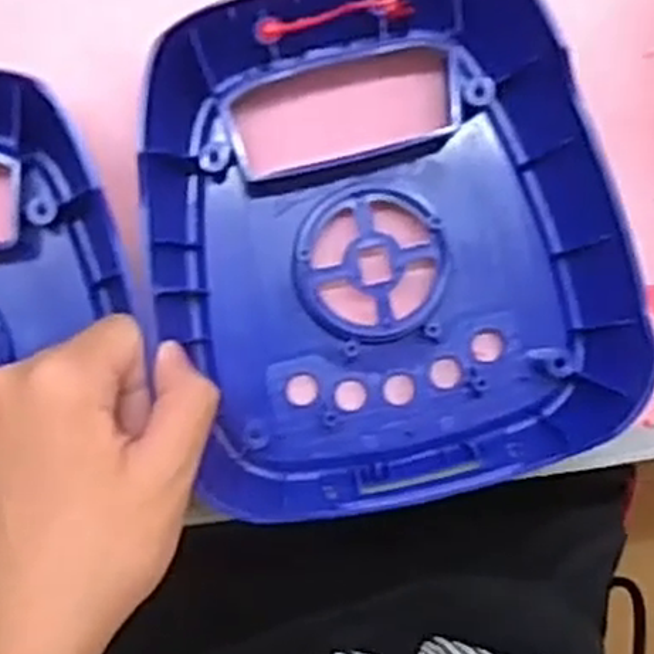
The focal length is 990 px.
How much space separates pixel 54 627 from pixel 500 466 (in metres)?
0.17

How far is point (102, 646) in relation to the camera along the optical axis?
0.30 m

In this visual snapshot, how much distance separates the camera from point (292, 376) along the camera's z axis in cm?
37.1

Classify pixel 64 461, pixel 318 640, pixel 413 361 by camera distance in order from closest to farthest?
1. pixel 64 461
2. pixel 413 361
3. pixel 318 640

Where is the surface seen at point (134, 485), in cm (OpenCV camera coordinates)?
(-6.1, 5.0, 30.4)

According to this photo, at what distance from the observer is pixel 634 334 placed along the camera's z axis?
0.36 metres

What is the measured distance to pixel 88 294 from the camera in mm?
365

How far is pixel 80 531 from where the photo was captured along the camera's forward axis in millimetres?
295

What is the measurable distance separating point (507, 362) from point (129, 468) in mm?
151

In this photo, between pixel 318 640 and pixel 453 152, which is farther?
pixel 318 640

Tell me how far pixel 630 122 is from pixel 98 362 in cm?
21.9

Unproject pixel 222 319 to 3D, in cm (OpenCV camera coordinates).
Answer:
(-4.0, -0.2, 37.1)

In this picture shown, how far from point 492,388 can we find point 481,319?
0.084ft

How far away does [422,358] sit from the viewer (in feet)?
1.23

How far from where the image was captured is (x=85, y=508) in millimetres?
296

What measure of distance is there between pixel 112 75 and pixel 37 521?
0.17 metres

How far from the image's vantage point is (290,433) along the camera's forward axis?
36.9cm

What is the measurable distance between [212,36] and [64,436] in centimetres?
14.7

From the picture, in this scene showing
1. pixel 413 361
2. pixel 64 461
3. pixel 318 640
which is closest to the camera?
pixel 64 461

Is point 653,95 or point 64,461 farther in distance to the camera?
point 653,95

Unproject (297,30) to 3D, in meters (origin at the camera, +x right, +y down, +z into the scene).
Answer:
(-0.011, -0.101, 0.354)

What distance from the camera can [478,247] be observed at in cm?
37.8
